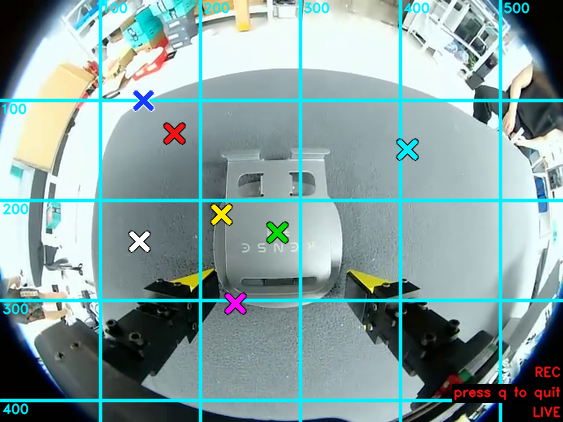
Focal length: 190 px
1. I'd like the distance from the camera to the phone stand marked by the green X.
9.9cm
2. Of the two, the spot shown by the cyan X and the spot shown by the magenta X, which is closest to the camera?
the spot shown by the magenta X
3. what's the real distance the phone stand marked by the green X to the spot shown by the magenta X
5.9cm
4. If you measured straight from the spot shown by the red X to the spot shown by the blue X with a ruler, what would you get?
8.7cm
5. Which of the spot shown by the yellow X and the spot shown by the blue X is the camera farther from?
the spot shown by the blue X
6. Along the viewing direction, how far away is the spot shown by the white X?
11.4cm
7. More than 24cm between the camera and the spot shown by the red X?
no
